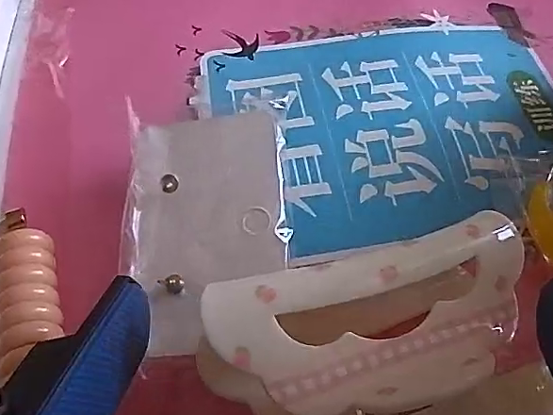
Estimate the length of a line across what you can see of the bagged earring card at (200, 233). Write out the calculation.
Real size: about 4.3 cm
Endpoints: (121, 237), (287, 230)
Apparent size = sqrt((287 - 121)^2 + (237 - 230)^2) = 166 px
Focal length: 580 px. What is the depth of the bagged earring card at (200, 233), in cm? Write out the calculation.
Depth = focal length * real size / apparent size = 580 * 4.3 / 166 = 15.0 cm
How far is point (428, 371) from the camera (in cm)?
11.0
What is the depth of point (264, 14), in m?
0.211
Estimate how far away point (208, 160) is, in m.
0.154
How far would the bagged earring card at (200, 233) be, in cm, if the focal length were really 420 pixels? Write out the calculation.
Depth = focal length * real size / apparent size = 420 * 4.3 / 166 = 10.9 cm
